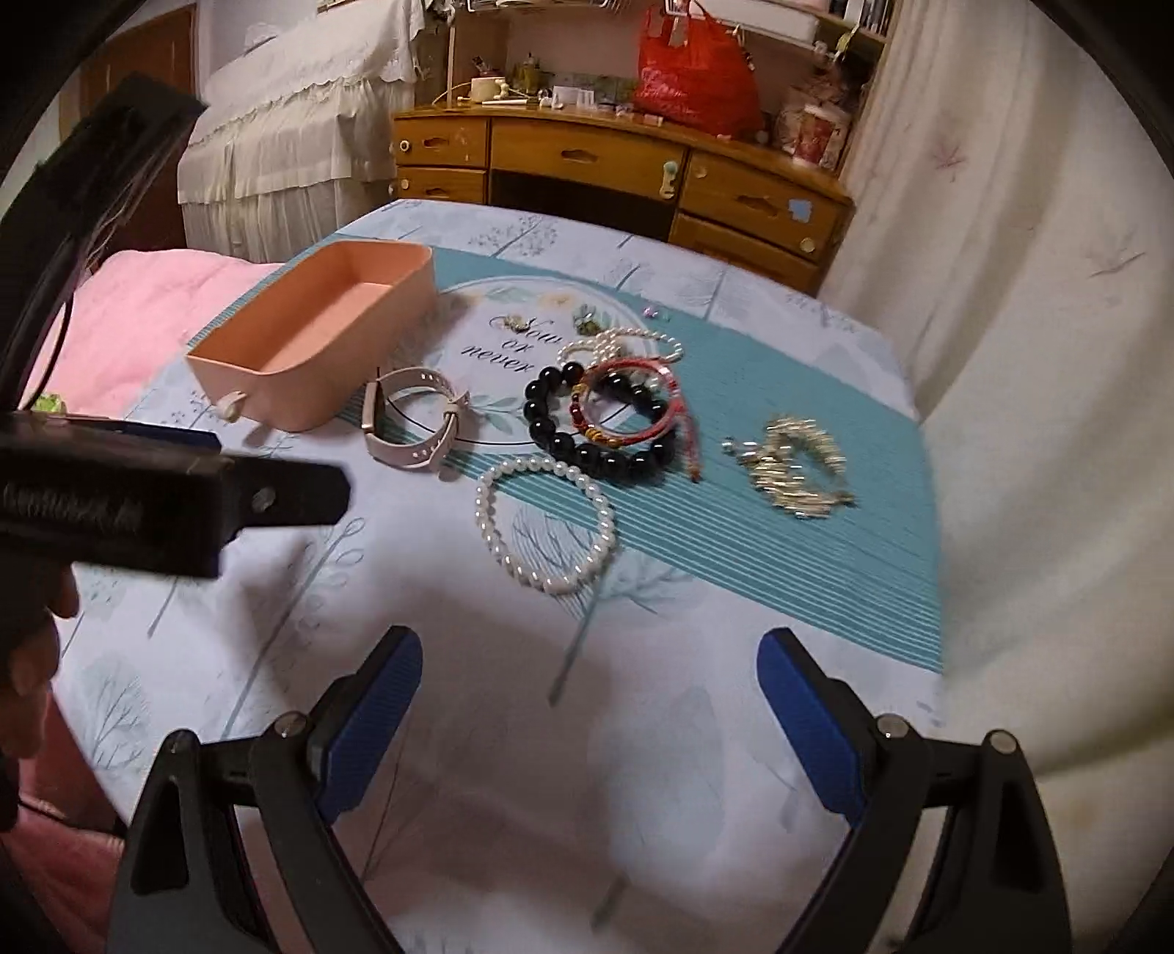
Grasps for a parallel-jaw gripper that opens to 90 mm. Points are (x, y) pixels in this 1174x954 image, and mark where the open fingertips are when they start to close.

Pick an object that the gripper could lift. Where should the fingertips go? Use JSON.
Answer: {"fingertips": [[356, 417], [482, 417]]}

